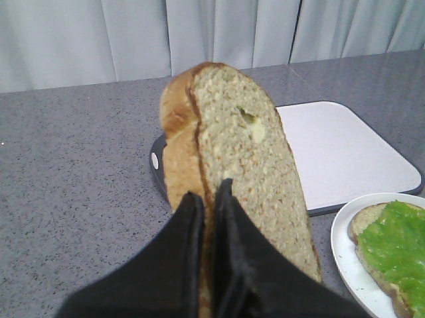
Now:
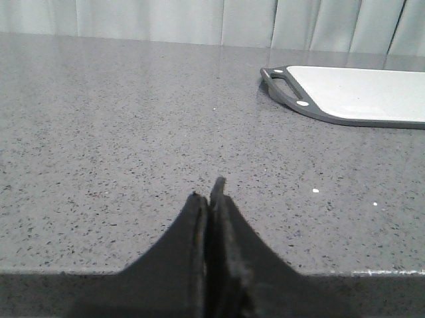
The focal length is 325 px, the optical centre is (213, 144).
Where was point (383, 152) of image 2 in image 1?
hidden
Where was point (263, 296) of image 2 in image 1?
on the gripper
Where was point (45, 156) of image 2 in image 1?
out of view
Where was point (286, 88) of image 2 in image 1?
hidden
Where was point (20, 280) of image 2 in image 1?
out of view
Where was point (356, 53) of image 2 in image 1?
[259, 69]
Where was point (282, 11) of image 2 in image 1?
[176, 39]
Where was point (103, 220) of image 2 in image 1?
out of view
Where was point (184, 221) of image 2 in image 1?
on the gripper
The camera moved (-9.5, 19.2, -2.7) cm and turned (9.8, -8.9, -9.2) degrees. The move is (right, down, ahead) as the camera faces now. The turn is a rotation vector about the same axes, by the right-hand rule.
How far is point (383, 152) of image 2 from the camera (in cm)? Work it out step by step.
Match in image 1: hidden, so can't triangulate
Estimated depth: about 32.2 cm
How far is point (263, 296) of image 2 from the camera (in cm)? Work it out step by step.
Match in image 1: it moves with the camera, so can't triangulate
Estimated depth: about 6.1 cm
